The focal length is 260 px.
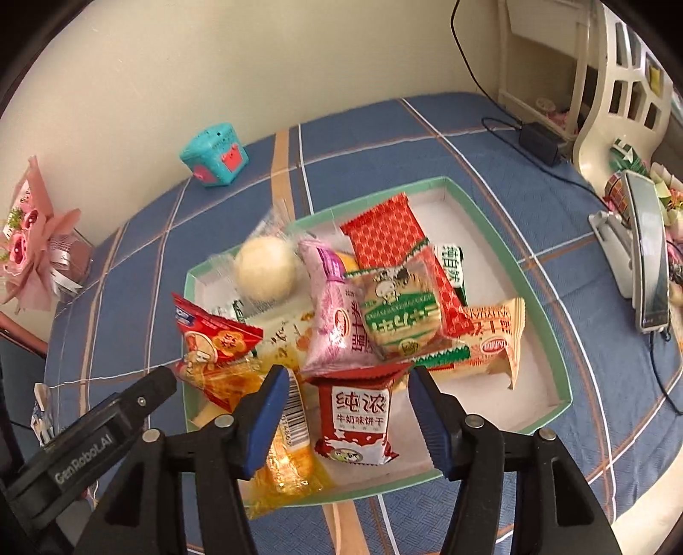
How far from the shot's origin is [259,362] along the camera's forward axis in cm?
16.6

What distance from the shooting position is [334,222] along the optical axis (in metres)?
0.250

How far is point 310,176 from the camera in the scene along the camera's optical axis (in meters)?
0.309

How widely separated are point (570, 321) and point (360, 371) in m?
0.195

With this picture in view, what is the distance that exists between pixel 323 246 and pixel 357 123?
29.4cm

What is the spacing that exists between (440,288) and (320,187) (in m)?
0.204

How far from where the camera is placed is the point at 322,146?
0.338 m

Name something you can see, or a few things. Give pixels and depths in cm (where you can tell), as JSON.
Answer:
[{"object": "white stand", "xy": [617, 261]}, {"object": "small red-and-white milk biscuit packet", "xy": [357, 421], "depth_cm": 14.1}, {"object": "red patterned packet", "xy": [384, 231], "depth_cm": 19.5}, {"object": "glossy red snack bag", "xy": [214, 337], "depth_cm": 15.1}, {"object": "barcode", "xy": [294, 421], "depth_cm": 14.4}, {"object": "pink pillow pack", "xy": [337, 325], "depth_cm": 16.7}]

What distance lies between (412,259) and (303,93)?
0.437m

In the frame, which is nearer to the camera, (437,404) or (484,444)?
(484,444)

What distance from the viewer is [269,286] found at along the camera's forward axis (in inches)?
8.08

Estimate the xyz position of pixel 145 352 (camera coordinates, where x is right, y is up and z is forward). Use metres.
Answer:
(-0.254, -0.065, 0.258)

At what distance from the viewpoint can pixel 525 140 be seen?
26.0 centimetres

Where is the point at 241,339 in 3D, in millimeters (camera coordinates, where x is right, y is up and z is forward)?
(-66, -24, 157)

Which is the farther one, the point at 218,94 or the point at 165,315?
the point at 218,94

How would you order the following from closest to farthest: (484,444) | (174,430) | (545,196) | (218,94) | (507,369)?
(484,444)
(507,369)
(174,430)
(545,196)
(218,94)

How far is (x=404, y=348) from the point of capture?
14.8 cm

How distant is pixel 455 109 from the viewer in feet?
1.116
